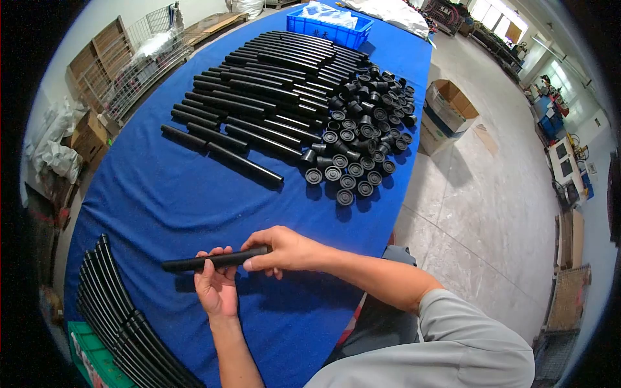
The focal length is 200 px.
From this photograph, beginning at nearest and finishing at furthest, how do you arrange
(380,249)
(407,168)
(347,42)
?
1. (380,249)
2. (407,168)
3. (347,42)

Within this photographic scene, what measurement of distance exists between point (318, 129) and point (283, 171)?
13.7cm

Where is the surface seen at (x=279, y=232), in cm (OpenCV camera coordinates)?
(-6.6, 5.6, 30.3)

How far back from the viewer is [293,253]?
29.1 centimetres

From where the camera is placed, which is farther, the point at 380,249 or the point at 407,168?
the point at 407,168

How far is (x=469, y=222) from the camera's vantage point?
114.4cm

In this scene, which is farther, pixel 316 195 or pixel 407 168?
pixel 407 168

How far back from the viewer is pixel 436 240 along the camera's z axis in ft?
3.617

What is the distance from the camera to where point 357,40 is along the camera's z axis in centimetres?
58.9

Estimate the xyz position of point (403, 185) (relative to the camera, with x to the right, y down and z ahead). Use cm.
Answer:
(20.6, -2.8, 46.7)

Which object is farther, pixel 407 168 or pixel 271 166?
pixel 407 168

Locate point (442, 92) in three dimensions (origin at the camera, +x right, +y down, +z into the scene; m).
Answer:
(0.776, -0.667, 0.965)

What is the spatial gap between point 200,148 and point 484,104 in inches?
105.13

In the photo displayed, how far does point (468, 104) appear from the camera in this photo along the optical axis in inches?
38.47

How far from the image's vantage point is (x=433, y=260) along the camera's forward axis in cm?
105.5

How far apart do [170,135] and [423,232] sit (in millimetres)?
1338

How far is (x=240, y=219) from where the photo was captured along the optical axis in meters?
0.389

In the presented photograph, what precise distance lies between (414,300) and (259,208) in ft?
1.176

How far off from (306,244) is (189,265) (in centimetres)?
23.8

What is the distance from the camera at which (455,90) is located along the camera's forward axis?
1.020m

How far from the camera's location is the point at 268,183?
428 millimetres

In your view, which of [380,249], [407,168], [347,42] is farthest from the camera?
[347,42]

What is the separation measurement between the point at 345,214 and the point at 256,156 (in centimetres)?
24.7
